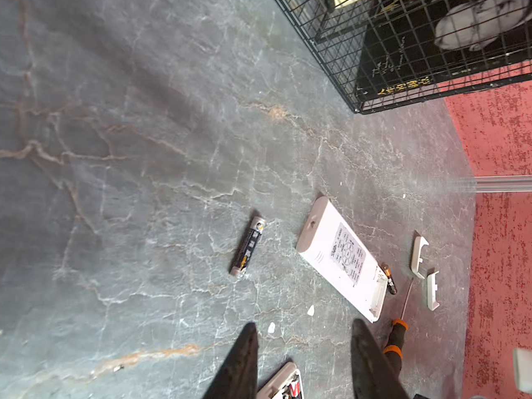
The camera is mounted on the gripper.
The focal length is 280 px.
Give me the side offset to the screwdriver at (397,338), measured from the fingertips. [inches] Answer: My estimate is 4.8in right.
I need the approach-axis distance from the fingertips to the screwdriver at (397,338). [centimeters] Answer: 17.0cm more.
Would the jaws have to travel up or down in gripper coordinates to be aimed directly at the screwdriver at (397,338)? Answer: You'd move down.
